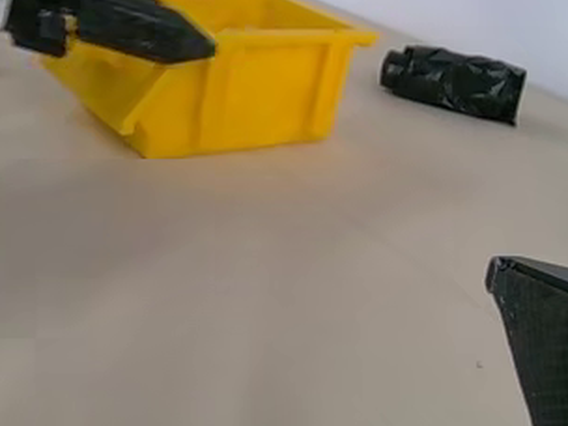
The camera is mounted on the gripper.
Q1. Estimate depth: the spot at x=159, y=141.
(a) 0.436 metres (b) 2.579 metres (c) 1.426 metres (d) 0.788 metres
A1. a

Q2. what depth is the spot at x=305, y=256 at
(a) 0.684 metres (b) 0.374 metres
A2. b

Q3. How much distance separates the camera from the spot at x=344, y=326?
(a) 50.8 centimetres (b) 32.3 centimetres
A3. b

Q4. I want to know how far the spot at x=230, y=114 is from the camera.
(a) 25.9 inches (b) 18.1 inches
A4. b

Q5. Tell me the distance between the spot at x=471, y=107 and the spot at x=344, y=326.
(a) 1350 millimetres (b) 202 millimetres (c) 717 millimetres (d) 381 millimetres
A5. d

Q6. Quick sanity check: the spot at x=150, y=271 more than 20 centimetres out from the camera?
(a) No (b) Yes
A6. b

